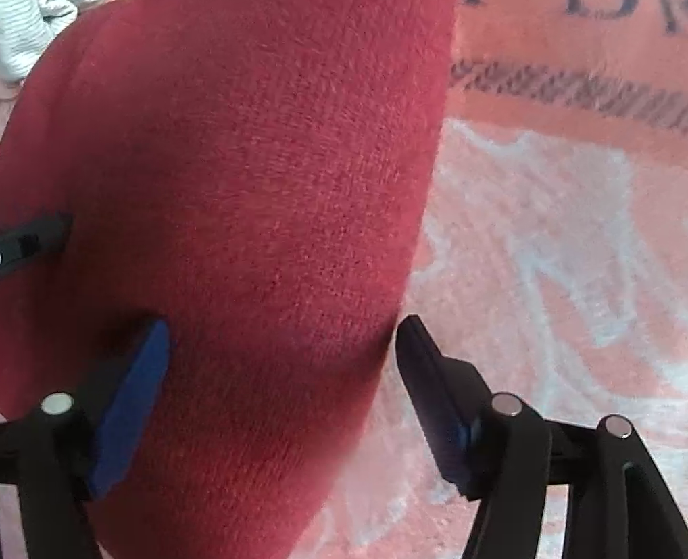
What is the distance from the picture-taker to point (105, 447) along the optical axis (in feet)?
0.23

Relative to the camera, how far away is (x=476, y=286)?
136 mm

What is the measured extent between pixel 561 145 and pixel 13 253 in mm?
221

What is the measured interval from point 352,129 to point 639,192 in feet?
0.33

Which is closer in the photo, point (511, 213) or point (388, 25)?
point (388, 25)

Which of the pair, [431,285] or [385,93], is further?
[431,285]

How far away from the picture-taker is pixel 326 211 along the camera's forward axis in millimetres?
115

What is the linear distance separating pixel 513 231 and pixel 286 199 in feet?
0.25

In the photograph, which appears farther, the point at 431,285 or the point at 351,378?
the point at 431,285

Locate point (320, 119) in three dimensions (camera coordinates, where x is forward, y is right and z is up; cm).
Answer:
(11.4, -0.6, 4.6)

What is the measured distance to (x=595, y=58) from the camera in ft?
0.39

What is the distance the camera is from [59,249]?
6.10 inches

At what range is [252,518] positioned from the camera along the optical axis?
0.11 meters

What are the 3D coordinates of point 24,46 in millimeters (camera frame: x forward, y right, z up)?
(241, -280, 201)

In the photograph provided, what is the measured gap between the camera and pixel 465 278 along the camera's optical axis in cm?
13.8

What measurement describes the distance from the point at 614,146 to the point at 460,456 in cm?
11.1

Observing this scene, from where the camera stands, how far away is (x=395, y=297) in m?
0.12
